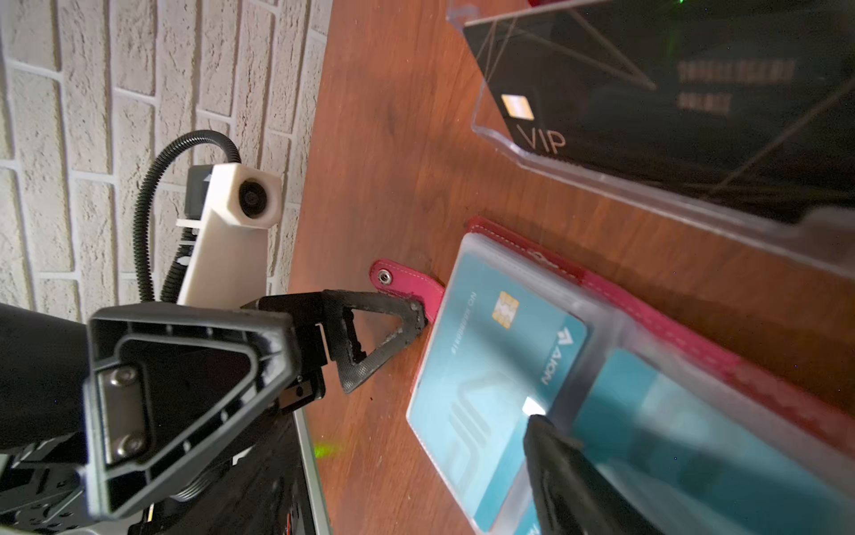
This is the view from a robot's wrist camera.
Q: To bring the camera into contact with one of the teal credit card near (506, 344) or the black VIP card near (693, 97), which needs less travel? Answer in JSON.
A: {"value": "the black VIP card"}
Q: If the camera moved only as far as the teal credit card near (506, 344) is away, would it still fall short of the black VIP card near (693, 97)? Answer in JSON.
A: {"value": "no"}
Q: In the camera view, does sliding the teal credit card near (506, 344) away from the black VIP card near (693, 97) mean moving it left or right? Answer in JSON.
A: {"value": "left"}
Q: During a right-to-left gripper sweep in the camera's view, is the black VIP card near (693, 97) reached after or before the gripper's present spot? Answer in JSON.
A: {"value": "before"}
